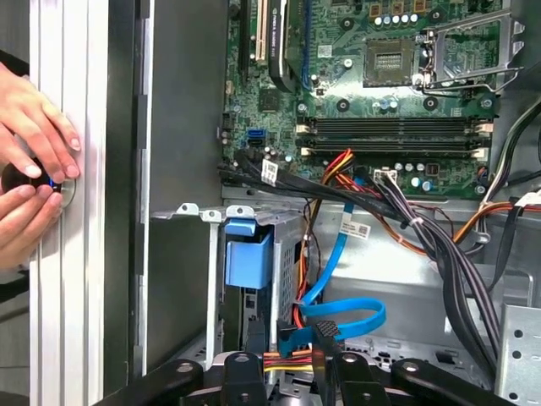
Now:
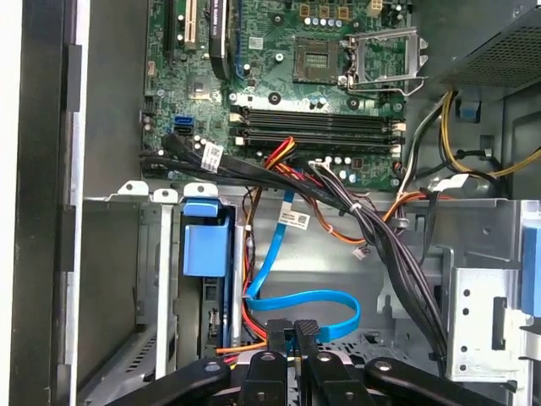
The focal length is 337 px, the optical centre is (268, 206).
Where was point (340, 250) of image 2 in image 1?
[416, 261]
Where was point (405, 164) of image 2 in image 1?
[494, 169]
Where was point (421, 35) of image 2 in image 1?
[517, 18]
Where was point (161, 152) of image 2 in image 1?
[235, 164]
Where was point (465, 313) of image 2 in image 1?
[516, 356]
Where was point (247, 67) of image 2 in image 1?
[314, 77]
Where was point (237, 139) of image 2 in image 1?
[302, 149]
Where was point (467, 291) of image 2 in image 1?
[519, 332]
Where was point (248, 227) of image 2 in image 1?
[307, 237]
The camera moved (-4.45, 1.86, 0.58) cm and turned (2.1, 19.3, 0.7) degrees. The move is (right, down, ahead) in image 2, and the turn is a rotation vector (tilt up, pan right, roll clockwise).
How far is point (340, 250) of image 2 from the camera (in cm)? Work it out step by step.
In image 1: (416, 261)
Lens distortion: small
Corrected for the turn = (416, 261) rotated by (-2.1, -19.3, -0.7) degrees = (295, 268)
Disparity in x = 295 - 340 = -45 px
Pixels from centre = 295 - 268 = 27 px
Depth = (focal length · move right - pixels from centre · move ahead) / disparity = (337 · (-4.45) - 27 · 0.58) / (-45) = (-1499.65 - 15.66) / (-45) = -1515.31 / (-45) = 33.7 cm
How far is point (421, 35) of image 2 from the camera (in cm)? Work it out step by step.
In image 1: (517, 18)
Lens distortion: small
Corrected for the turn = (517, 18) rotated by (-2.1, -19.3, -0.7) degrees = (368, 60)
Disparity in x = 368 - 421 = -53 px
Pixels from centre = 368 - 268 = 100 px
Depth = (focal length · move right - pixels from centre · move ahead) / disparity = (337 · (-4.45) - 100 · 0.58) / (-53) = (-1499.65 - 58) / (-53) = -1557.65 / (-53) = 29.4 cm
